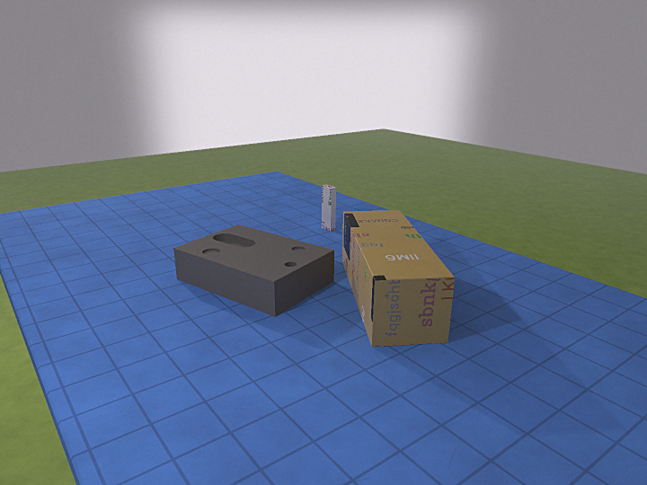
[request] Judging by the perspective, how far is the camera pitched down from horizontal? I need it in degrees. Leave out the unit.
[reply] 21
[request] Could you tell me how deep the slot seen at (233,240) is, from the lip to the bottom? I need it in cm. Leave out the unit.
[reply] 1.0
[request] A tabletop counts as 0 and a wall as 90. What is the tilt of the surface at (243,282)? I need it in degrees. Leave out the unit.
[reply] 90
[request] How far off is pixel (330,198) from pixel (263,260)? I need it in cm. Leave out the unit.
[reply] 23.9
